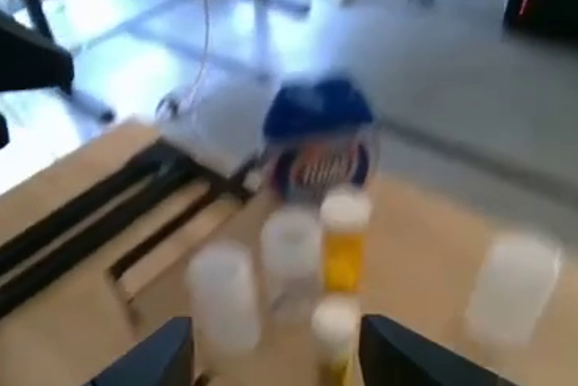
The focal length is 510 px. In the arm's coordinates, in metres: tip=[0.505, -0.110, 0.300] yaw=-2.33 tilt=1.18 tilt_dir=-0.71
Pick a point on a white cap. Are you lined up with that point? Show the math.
White cap: at (347, 207)
Going straight down, the gripper lands: below the image
Gap right in the image ≈ 0.036 m
Gap up in the image ≈ 0.145 m
Image right, in the arm's axes = (cos(yaw), sin(yaw)) = (cos(-2.33), sin(-2.33)) = (-0.688, -0.725)
Image up, in the arm's axes = (-sin(yaw), cos(yaw)) = (0.725, -0.688)
Move = gap right × image right + gap up × image up = 0.036 × (-0.688, -0.725) + 0.145 × (0.725, -0.688) = (0.080, -0.126) m
Goal = tip + move = (0.505, -0.110) + (0.080, -0.126) = (0.585, -0.236) m
Distance to move = √(0.080² + (-0.126)²) = 0.149 m
Lined up (within 0.02 m)? 0.149 ≥ 0.02, so no
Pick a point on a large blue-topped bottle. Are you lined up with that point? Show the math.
Large blue-topped bottle: at (318, 131)
Going straight down, the gripper lands: below the image
Gap right in the image ≈ 0.028 m
Gap up in the image ≈ 0.197 m
Image right, in the arm's axes = (cos(yaw), sin(yaw)) = (cos(-2.33), sin(-2.33)) = (-0.688, -0.725)
Image up, in the arm's axes = (-sin(yaw), cos(yaw)) = (0.725, -0.688)
Move = gap right × image right + gap up × image up = 0.028 × (-0.688, -0.725) + 0.197 × (0.725, -0.688) = (0.124, -0.156) m
Goal = tip + move = (0.505, -0.110) + (0.124, -0.156) = (0.629, -0.266) m
Distance to move = √(0.124² + (-0.156)²) = 0.199 m
Lined up (within 0.02 m)? 0.199 ≥ 0.02, so no
